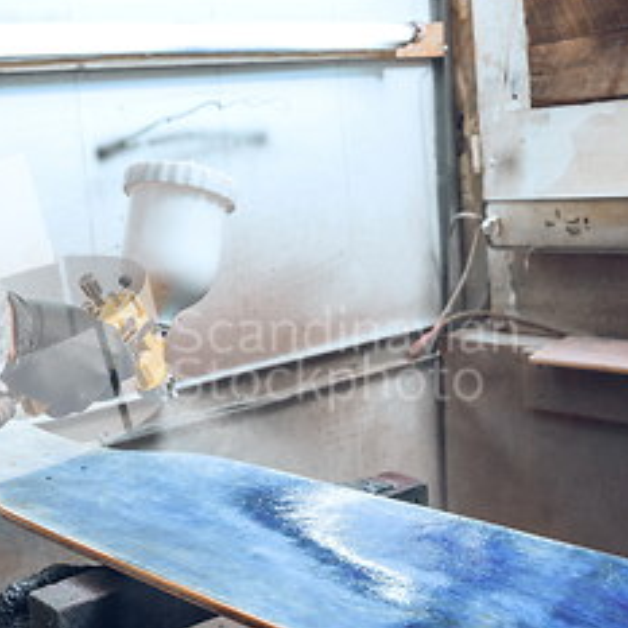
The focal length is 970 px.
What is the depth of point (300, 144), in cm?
171.3
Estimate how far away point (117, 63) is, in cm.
148.6
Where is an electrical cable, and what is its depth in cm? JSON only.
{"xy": [456, 289], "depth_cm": 195.0}
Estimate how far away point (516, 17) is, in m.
1.730
